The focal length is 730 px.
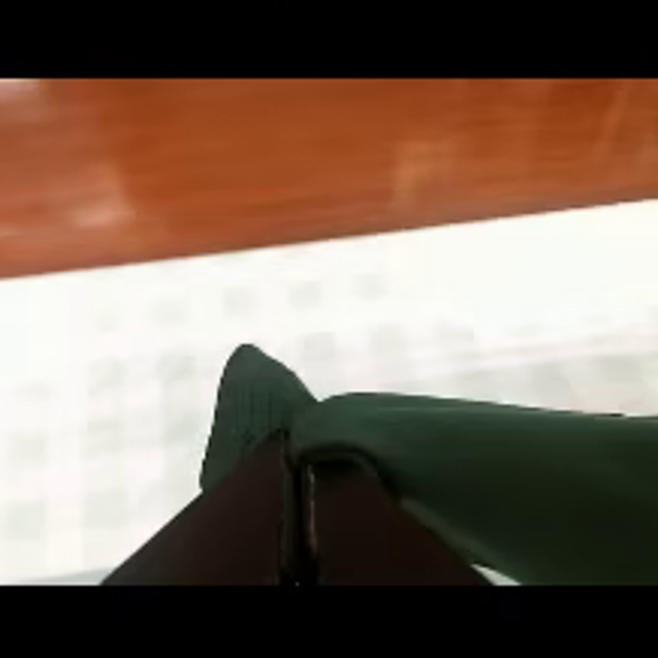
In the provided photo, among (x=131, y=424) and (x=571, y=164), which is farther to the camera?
(x=571, y=164)

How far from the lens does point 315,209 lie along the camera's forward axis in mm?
882

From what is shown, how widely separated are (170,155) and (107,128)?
7.3 centimetres

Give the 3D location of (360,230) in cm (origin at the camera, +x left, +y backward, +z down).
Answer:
(-3.9, -89.6, -12.1)

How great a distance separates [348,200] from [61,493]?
1.520ft

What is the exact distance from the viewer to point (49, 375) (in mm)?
769

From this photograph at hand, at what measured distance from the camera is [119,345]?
31.17 inches

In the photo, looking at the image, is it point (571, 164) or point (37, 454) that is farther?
point (571, 164)

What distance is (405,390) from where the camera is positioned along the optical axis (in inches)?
29.71

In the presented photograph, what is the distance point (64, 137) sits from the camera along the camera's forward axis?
2.485 feet

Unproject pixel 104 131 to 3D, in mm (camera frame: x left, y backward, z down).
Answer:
(236, -760, -208)

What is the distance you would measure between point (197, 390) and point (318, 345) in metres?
0.139

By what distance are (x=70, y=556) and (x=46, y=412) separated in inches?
6.38

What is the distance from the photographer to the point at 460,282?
0.843 meters

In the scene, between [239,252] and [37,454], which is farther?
[239,252]

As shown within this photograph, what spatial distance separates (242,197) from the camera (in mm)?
853

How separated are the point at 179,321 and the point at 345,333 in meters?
0.187

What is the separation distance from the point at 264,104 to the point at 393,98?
14.1cm

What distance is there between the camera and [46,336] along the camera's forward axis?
0.800 meters

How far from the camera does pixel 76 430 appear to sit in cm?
73.0

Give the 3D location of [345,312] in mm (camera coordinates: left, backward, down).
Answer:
(-19, -816, -19)
